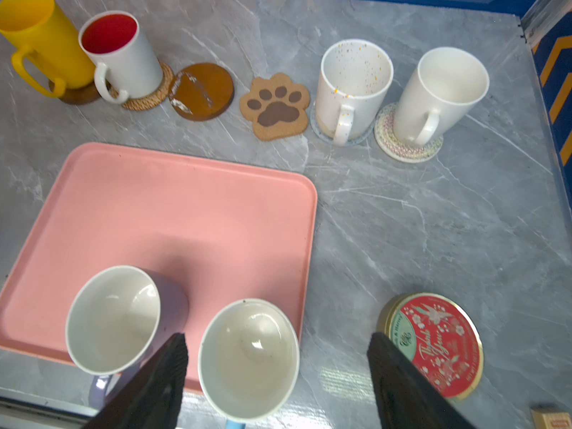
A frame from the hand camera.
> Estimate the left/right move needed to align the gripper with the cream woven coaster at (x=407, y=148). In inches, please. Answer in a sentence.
The left/right gap between the gripper fingers and the cream woven coaster at (x=407, y=148) measures 7.8 inches to the right.
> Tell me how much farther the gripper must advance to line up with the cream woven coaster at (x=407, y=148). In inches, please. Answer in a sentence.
The cream woven coaster at (x=407, y=148) lies ahead of the gripper tips, along the gripper axis, by 12.0 inches.
